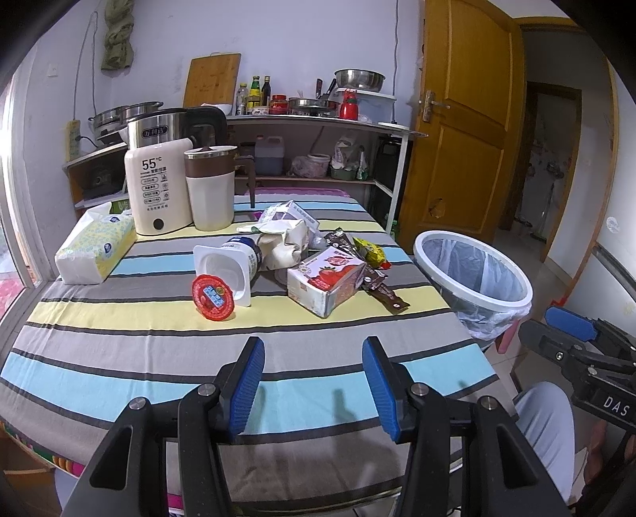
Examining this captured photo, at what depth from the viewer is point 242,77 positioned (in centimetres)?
98.6

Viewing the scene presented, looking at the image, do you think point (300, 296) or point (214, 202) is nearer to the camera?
point (300, 296)

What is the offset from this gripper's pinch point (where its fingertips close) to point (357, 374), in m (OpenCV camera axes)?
(0.035, 0.044, 0.057)

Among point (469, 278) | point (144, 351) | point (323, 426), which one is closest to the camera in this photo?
point (323, 426)

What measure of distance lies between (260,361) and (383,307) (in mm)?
177

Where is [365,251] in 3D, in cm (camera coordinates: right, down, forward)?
(6.4, -3.3, 30.0)

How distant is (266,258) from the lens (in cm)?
27.4

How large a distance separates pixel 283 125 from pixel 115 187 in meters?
1.010

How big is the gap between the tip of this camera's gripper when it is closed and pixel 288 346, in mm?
84

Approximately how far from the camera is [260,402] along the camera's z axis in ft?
0.525

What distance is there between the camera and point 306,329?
0.226 meters

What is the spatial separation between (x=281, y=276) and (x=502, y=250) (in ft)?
7.532

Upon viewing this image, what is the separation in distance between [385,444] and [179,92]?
1687mm

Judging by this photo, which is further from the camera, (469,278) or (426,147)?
(426,147)

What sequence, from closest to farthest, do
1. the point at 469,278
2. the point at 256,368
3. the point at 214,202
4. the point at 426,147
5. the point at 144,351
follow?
1. the point at 256,368
2. the point at 144,351
3. the point at 214,202
4. the point at 469,278
5. the point at 426,147

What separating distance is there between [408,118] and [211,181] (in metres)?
1.442

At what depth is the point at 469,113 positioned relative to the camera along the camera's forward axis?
2.983 ft

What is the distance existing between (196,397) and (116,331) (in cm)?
20.6

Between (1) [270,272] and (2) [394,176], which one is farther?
(2) [394,176]

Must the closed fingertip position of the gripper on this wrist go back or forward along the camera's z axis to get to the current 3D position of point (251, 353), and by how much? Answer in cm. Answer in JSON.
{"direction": "back", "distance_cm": 2.7}

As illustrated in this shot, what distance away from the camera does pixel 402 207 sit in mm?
1250

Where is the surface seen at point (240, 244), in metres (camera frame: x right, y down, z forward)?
(-0.079, -0.036, 0.250)

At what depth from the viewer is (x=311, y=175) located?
122.5cm

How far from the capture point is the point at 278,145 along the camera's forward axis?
44.61 inches

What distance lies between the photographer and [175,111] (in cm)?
28.5

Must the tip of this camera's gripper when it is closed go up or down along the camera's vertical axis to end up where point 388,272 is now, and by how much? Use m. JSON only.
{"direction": "up", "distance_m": 0.042}

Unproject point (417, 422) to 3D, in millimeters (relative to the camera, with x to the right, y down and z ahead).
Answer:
(32, 46, 63)
